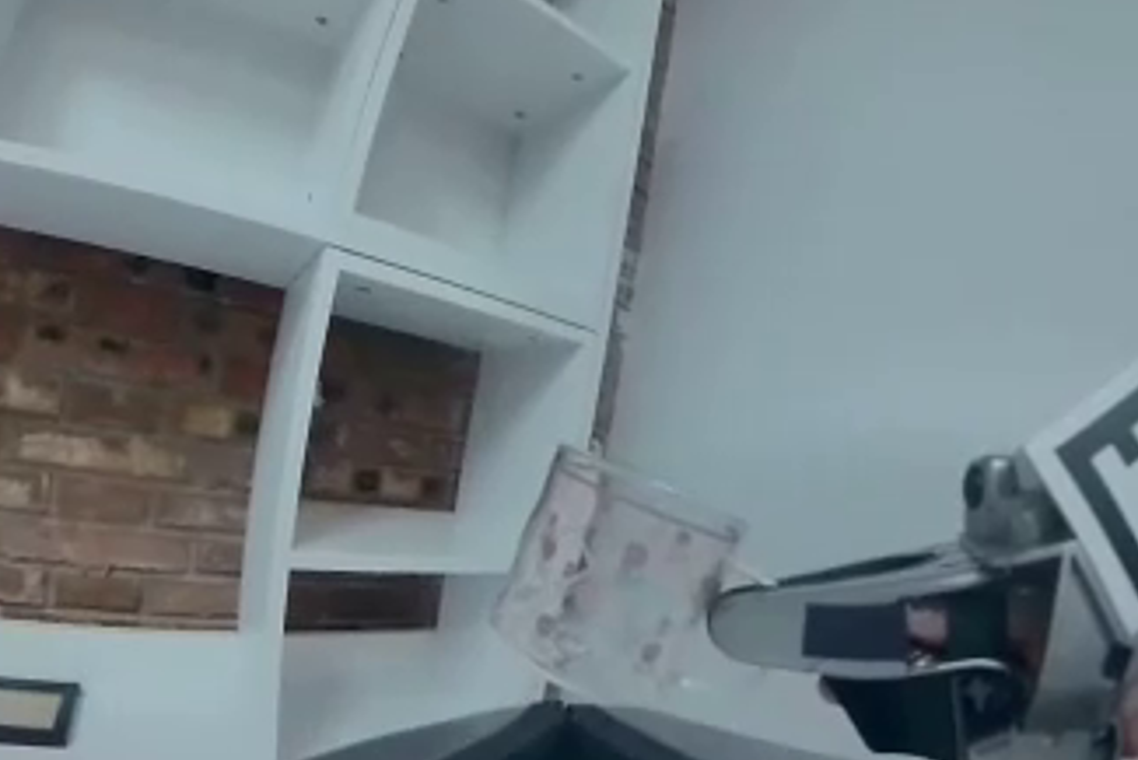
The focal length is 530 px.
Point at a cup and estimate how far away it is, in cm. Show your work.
Position in the image: (621, 565)
Opposite edges: (521, 548), (702, 623)
Apparent span = sqrt((702 - 521)^2 + (623 - 548)^2) = 196 px
Actual span ≈ 7.8 cm
Distance from the camera = focal length * actual span / apparent span = 530 * 7.8 / 196 = 21.1 cm
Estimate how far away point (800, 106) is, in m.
0.784
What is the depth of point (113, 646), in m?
0.491
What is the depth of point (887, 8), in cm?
66.4
